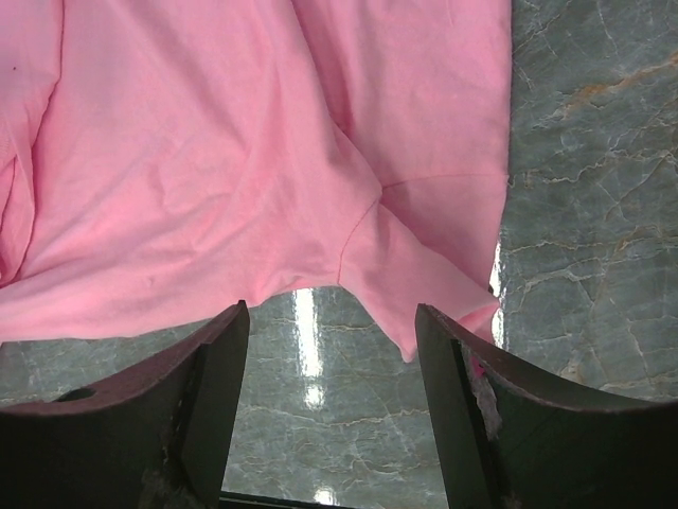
1. Horizontal alignment with the pink cloth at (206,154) requires moving which way, left or right?
[A] left [B] right
[A]
2. Along the gripper's pointing direction, would the pink cloth lie beyond a 7.3 cm advance?
[A] No [B] Yes
[B]
